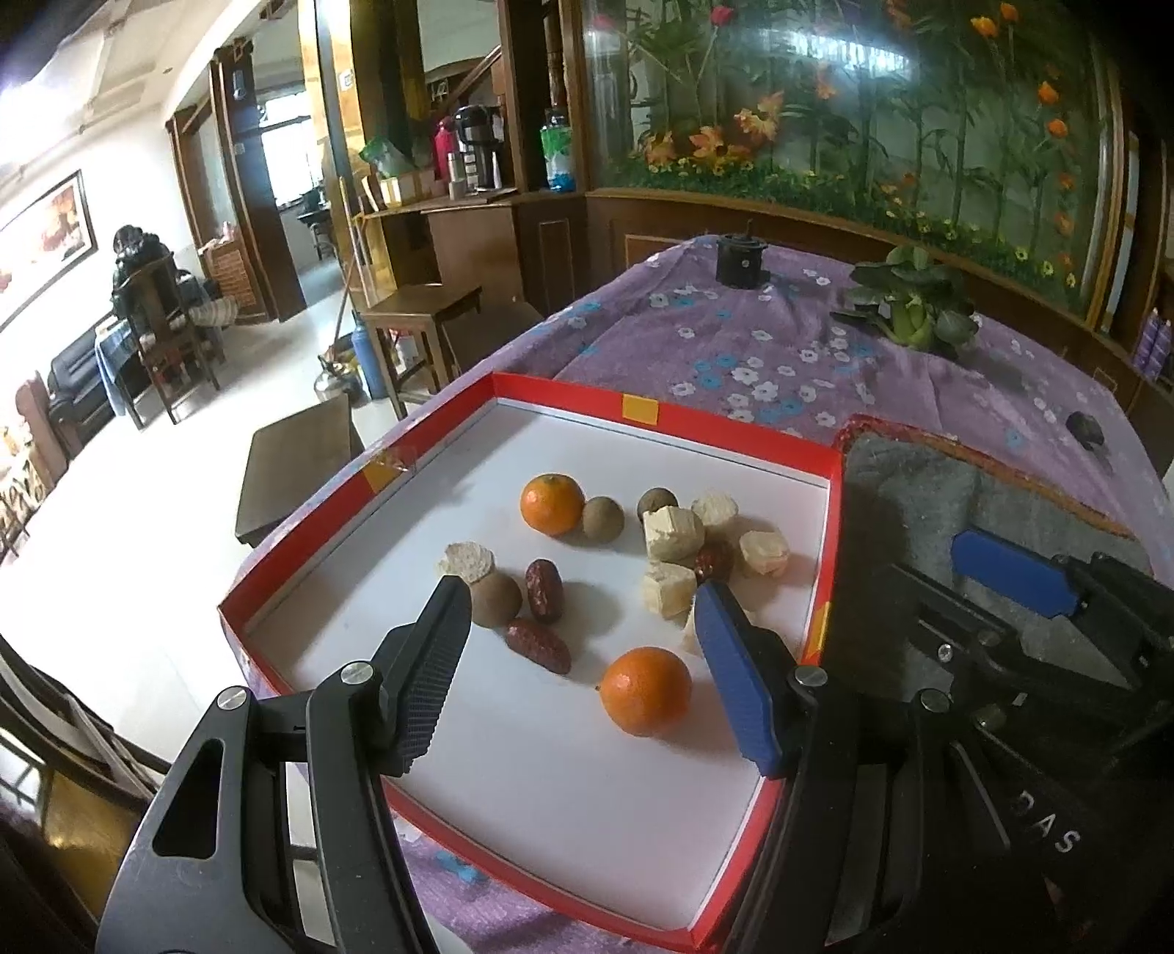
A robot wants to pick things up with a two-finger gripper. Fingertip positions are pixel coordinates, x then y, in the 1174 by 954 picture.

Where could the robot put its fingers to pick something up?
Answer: [[514, 520], [633, 519]]

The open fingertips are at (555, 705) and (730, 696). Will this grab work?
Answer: Yes

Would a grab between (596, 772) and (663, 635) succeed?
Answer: Yes

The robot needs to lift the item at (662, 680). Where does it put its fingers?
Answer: [[575, 694], [712, 713]]

